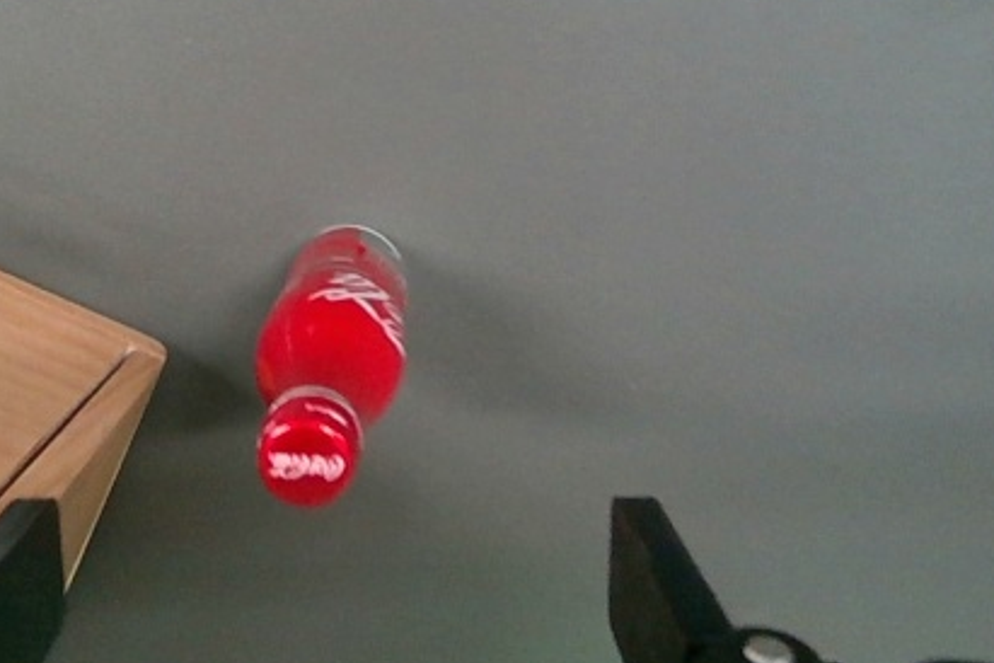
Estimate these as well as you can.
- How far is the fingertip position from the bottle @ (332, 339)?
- 15.4 cm from the fingertips.
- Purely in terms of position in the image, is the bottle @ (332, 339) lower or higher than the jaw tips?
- In the image, the bottle @ (332, 339) appears higher than the jaw tips.
